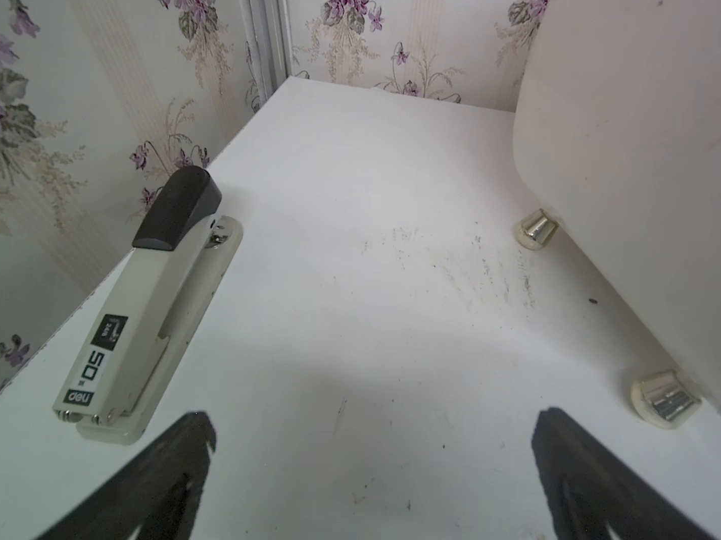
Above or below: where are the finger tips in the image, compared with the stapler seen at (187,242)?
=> below
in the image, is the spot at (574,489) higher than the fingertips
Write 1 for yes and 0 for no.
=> 0
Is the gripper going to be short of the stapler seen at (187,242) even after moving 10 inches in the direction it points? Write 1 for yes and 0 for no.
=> 0
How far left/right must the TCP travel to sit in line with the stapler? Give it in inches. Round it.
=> left 5 inches
